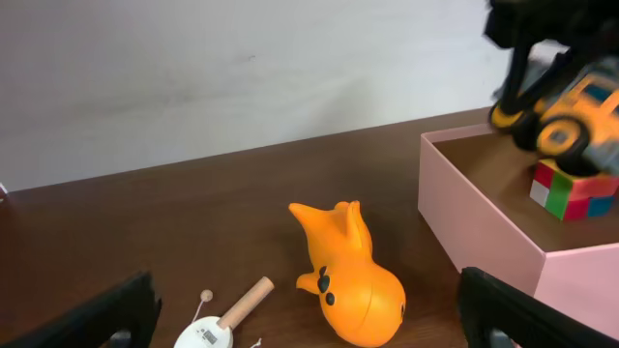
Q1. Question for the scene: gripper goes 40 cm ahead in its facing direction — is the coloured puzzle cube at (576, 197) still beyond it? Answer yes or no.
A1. No.

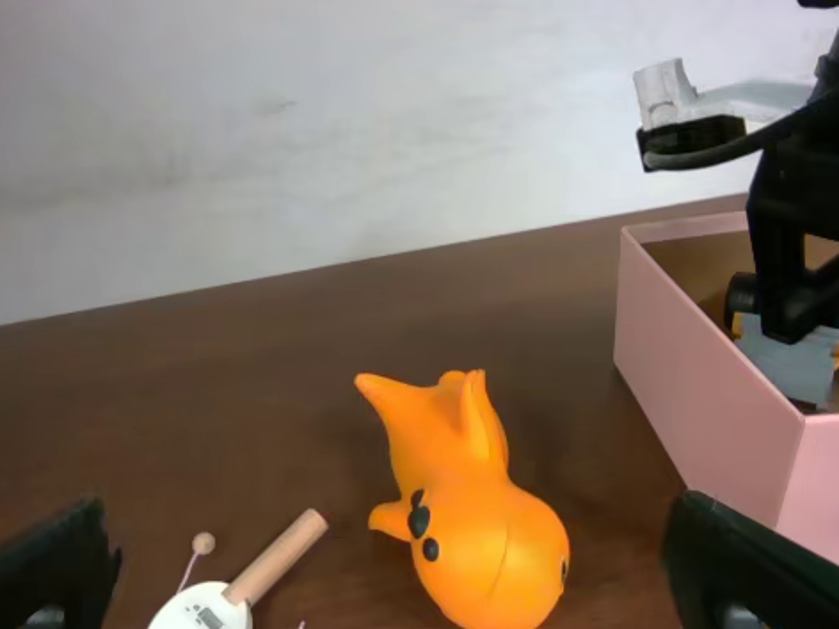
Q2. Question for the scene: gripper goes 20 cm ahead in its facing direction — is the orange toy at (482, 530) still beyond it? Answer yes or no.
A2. No.

